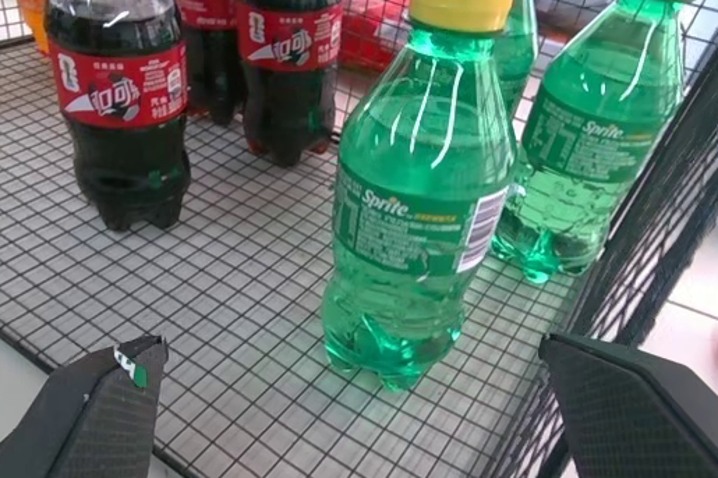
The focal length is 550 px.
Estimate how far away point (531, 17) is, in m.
0.263
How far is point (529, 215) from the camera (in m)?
0.294
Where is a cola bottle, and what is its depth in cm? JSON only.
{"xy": [289, 22], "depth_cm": 30.1}
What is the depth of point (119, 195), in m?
0.286
